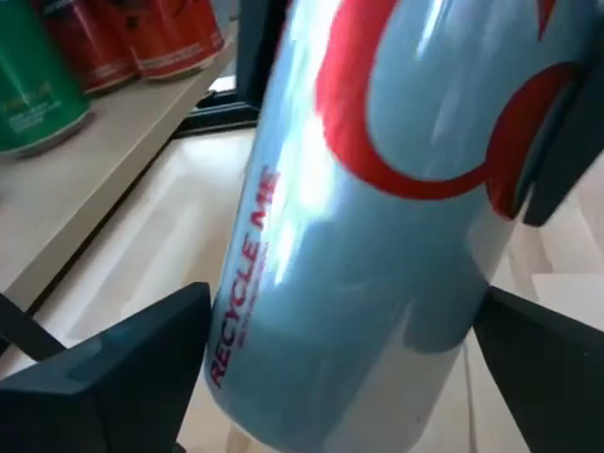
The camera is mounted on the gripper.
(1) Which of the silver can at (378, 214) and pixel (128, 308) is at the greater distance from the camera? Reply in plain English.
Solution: Pixel (128, 308) lies farther out.
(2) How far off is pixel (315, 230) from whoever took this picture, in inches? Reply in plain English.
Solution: It's about 2.9 inches away.
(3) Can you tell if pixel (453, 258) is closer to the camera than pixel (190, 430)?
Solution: yes
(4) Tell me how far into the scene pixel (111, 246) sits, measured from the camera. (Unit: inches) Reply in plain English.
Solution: Its depth is about 16.3 inches.
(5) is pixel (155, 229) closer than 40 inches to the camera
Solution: yes
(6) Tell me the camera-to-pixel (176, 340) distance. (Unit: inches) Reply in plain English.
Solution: Looks like 3.2 inches.
